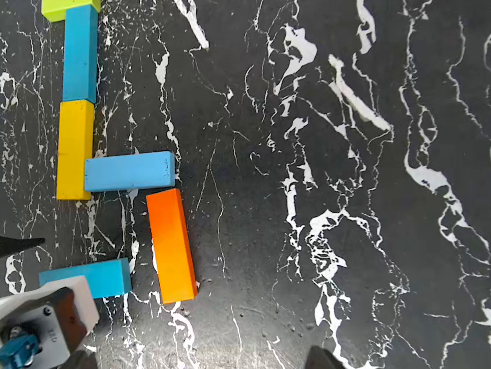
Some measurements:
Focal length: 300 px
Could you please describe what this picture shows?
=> Several brightly colored rectangular blocks lie on a black surface with white marble-like veins, with part of a gripper visible at the lower left.
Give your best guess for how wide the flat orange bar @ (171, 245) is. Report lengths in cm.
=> 3.2 cm
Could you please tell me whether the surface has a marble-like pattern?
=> Yes, it does.
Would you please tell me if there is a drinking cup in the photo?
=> No, there is no drinking cup in view.
